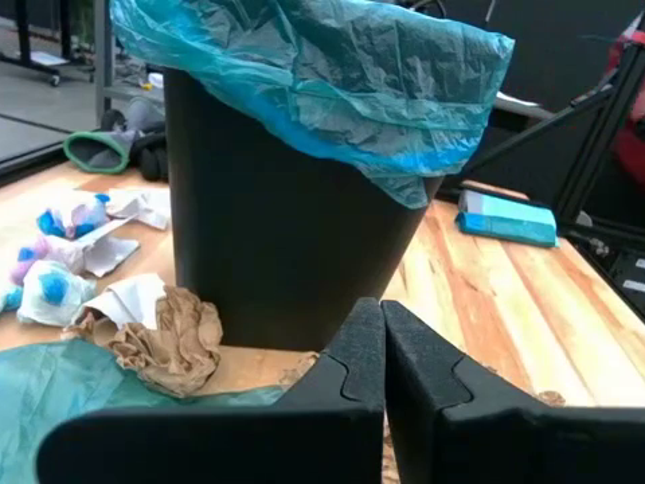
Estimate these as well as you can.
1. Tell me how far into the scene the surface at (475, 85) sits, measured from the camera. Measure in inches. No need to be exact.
It's about 7 inches away.
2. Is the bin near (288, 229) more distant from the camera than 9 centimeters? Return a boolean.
True
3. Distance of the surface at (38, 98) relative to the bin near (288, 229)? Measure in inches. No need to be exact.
144 inches or so.
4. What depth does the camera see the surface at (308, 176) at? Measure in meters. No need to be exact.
It's roughly 0.20 meters from the lens.
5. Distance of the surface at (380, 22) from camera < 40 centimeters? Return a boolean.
True
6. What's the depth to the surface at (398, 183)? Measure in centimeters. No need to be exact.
20 centimeters or so.
